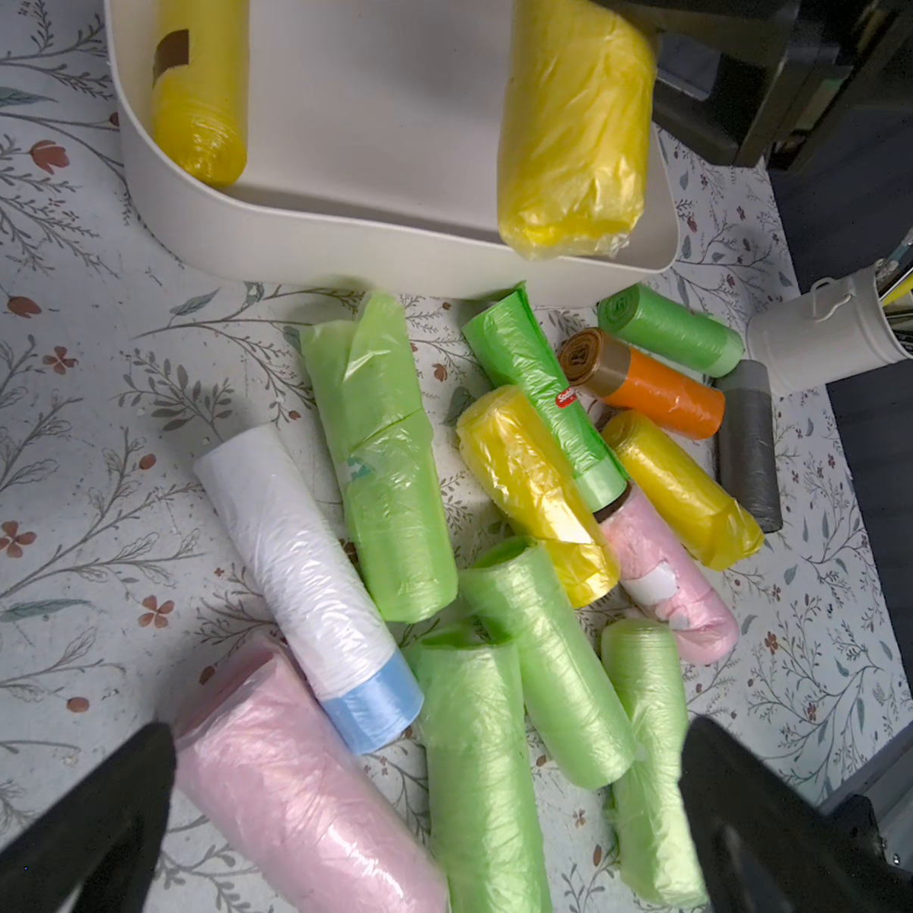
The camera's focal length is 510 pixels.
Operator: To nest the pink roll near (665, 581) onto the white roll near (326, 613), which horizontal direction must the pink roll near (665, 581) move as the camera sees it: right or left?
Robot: left
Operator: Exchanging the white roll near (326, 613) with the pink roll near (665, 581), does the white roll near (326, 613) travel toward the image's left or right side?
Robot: right
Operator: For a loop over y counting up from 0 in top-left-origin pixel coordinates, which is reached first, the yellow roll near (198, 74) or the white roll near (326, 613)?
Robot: the yellow roll
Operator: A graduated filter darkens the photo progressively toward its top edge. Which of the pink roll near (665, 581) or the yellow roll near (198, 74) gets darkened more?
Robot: the yellow roll
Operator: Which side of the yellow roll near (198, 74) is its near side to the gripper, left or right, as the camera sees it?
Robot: right
